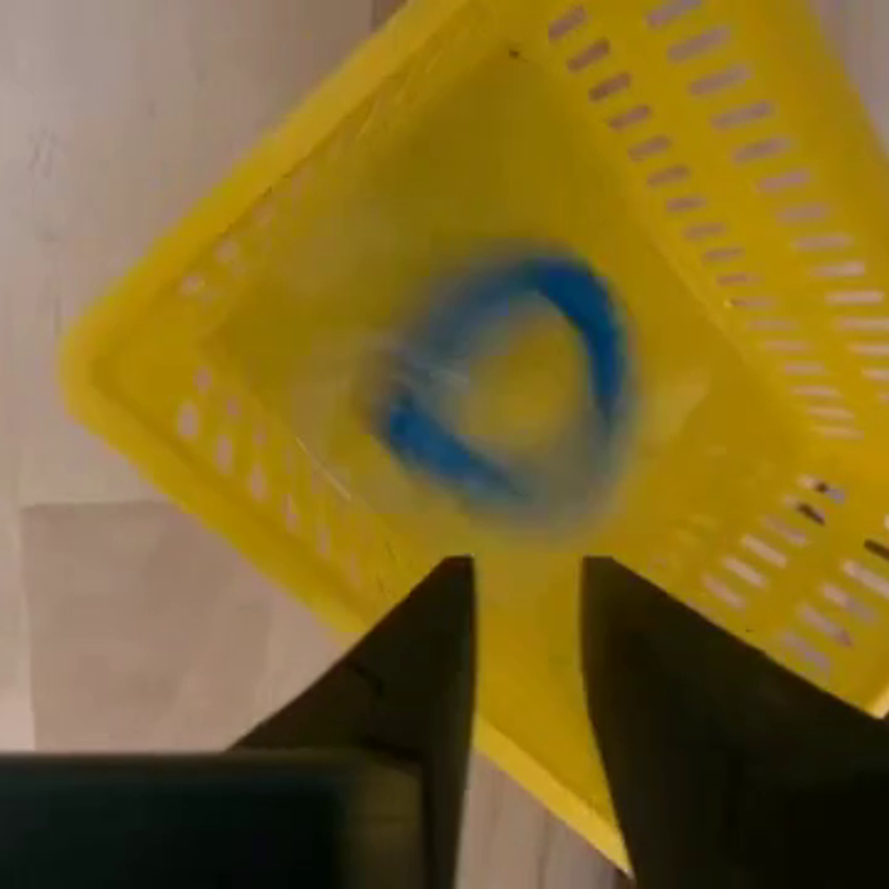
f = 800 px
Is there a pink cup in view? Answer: no
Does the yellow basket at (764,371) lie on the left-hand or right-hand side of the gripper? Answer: right
